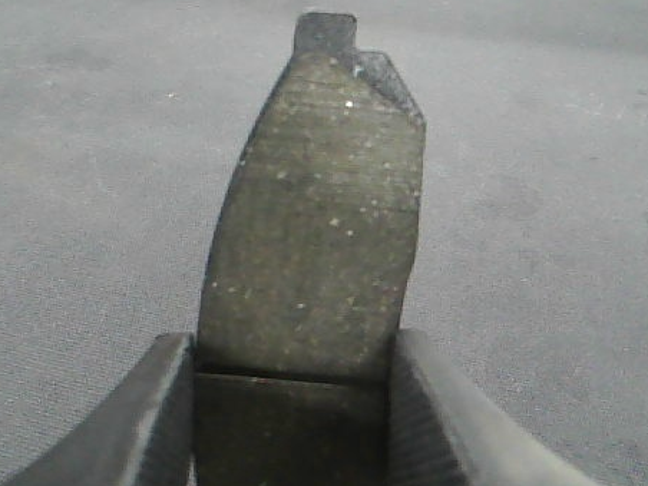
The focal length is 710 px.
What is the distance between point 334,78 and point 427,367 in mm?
49

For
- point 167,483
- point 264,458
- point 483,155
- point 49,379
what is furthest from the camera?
point 483,155

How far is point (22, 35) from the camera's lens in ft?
2.439

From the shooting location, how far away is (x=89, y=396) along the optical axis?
0.389 m

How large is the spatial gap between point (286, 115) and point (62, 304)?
1.201 feet

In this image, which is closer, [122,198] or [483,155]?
[122,198]

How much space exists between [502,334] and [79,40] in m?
0.544

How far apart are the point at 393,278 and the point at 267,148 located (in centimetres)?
2.9

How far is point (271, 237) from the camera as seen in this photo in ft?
0.374

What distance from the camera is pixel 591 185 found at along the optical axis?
1.872 ft

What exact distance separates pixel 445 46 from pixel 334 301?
2.304ft

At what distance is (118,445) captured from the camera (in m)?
0.085

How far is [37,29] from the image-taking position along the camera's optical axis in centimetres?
75.5

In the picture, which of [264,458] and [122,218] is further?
[122,218]

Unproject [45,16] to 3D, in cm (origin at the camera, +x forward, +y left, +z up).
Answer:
(78.3, 31.7, 25.8)

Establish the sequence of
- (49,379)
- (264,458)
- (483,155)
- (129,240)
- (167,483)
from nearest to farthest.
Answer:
(167,483) < (264,458) < (49,379) < (129,240) < (483,155)

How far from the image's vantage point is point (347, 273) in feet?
0.376

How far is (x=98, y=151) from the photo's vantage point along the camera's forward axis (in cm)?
57.6

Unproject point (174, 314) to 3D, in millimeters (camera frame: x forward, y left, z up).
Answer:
(438, 93, -45)

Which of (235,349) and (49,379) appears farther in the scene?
(49,379)

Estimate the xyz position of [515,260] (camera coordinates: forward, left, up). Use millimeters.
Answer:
(495, -131, -11)

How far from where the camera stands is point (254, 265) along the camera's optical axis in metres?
0.114
